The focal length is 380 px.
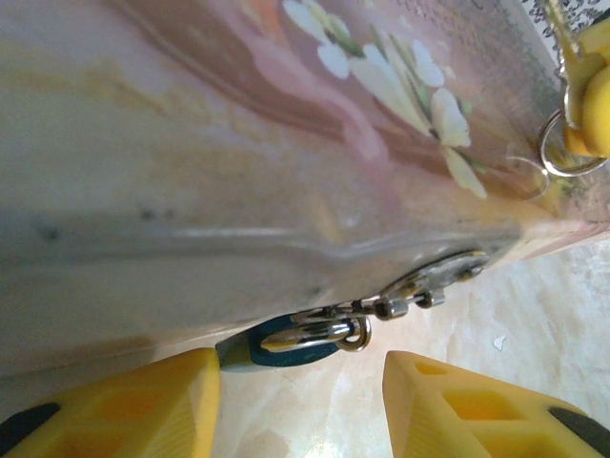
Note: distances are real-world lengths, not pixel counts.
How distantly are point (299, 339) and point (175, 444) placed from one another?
0.095ft

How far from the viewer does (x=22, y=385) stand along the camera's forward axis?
0.269 ft

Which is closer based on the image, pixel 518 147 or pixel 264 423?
pixel 518 147

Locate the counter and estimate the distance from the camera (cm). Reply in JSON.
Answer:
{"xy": [477, 320], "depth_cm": 19.9}

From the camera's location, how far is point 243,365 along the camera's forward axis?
0.094 metres

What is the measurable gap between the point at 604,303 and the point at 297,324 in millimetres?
380

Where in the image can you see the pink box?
[238,142]

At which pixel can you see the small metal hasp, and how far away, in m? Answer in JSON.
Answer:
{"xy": [434, 275], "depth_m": 0.054}

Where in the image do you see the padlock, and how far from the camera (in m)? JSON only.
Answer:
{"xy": [286, 342], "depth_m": 0.078}

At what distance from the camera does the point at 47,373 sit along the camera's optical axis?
0.085m

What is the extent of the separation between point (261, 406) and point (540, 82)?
126 mm

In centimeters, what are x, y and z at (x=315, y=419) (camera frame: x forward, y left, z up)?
(12.0, -0.5, -6.0)

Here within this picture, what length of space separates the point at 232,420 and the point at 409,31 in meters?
0.103

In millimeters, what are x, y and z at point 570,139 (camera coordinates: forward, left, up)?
(77, -56, 19)

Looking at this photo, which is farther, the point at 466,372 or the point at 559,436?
the point at 466,372

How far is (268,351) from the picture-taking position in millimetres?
83

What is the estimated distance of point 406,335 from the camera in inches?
6.35

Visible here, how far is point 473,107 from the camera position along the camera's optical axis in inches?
2.65

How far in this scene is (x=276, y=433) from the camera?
11.1 centimetres

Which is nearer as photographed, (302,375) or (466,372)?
(466,372)

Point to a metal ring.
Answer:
(562, 157)

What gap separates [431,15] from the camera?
74 millimetres
